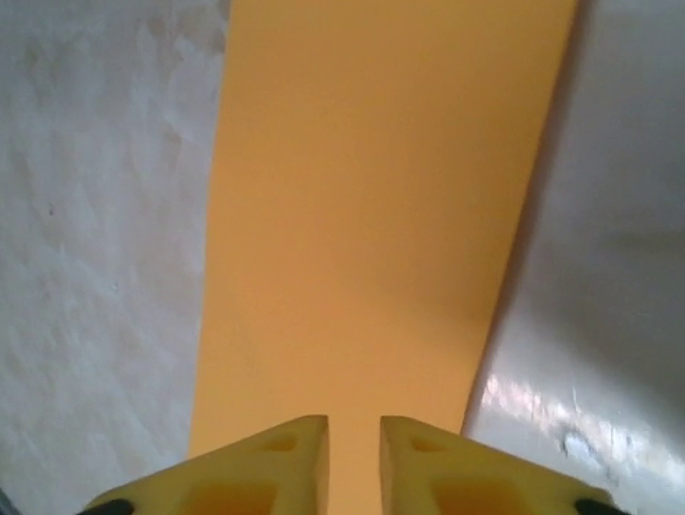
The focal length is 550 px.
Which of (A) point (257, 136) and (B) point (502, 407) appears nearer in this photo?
(B) point (502, 407)

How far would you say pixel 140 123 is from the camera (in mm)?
192

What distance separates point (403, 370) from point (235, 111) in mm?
87

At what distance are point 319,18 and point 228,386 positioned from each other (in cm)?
11.7

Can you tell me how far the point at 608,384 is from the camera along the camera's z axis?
10.5 cm

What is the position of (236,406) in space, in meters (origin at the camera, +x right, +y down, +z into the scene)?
(-0.034, 0.048, 0.182)

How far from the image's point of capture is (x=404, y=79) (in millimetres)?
122

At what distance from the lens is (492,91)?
0.361ft

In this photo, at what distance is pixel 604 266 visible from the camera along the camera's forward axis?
10.2 centimetres

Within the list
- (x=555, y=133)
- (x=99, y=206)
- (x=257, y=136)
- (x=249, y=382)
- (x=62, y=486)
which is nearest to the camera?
(x=555, y=133)

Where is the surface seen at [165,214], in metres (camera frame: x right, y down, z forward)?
(-0.061, -0.015, 0.190)

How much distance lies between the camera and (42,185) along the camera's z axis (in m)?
0.249

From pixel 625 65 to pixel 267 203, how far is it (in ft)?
0.318

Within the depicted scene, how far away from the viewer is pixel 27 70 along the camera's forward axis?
24.2 cm

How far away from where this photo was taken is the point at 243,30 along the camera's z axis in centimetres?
15.2

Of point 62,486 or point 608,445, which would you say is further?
point 62,486

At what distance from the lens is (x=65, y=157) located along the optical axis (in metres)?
0.232

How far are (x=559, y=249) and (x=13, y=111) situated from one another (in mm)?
258

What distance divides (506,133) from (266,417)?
11.3 cm

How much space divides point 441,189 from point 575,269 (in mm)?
33

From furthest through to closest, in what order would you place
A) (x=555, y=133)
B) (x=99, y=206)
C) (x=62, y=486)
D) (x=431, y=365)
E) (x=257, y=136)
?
1. (x=62, y=486)
2. (x=99, y=206)
3. (x=257, y=136)
4. (x=431, y=365)
5. (x=555, y=133)

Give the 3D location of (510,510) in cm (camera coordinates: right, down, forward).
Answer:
(2.1, 3.2, 7.0)

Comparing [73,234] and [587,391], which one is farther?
[73,234]
